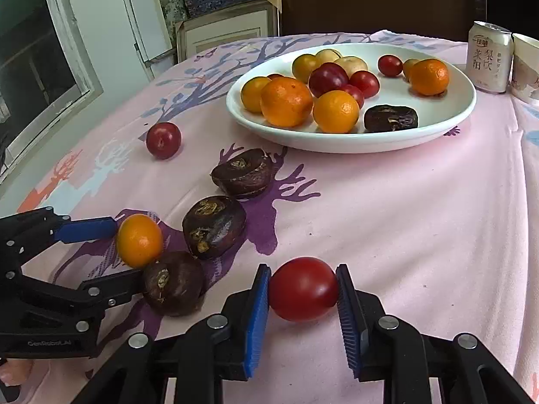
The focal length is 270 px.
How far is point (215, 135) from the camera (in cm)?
26.0
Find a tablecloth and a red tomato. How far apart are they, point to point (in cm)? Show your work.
Tablecloth: pixel (410, 213), depth ≈ 16.0 cm
Red tomato: pixel (303, 289), depth ≈ 10.6 cm
Offset across the image ≈ 7.4 cm
Depth offset = 16.0 − 10.6 = 5.4 cm
Distance = √(offset across the image² + depth offset²) = √(7.4² + 5.4²) = 9.2 cm
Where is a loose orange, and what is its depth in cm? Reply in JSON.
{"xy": [139, 240], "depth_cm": 14.4}
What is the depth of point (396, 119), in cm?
17.8
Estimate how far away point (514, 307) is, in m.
0.10
